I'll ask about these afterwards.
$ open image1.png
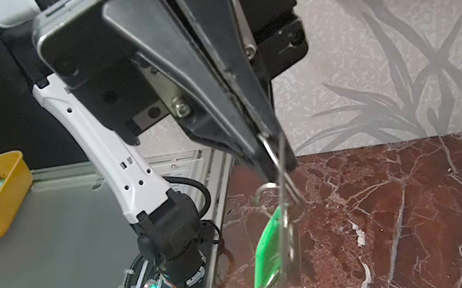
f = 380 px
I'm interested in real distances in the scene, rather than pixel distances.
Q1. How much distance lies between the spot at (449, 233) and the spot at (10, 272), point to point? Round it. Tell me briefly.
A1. 30 in

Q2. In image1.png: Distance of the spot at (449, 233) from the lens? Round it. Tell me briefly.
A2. The spot at (449, 233) sits about 21 in away.

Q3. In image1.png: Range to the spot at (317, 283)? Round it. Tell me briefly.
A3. It's about 21 in away.

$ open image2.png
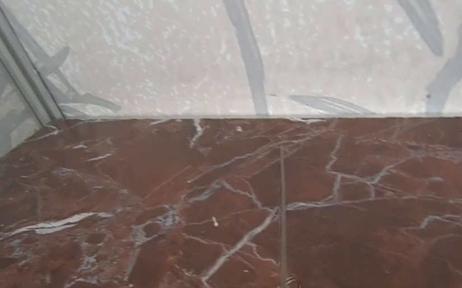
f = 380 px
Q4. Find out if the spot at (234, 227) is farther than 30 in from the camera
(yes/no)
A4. no

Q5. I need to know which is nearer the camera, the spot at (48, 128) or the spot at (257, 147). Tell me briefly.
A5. The spot at (257, 147) is in front.

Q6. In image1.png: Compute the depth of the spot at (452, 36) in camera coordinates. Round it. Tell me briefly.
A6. 27 in.

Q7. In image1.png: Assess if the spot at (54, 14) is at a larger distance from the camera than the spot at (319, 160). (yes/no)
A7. no

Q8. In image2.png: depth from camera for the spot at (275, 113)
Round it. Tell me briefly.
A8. It's 19 in away.

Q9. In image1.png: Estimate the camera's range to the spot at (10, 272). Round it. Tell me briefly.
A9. Close to 29 in.

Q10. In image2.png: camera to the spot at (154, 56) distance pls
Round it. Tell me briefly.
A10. It's 21 in away.

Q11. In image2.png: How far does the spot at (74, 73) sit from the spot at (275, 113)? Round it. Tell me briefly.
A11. approx 13 in

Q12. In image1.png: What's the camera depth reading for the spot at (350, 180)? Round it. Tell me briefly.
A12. It's 27 in away.

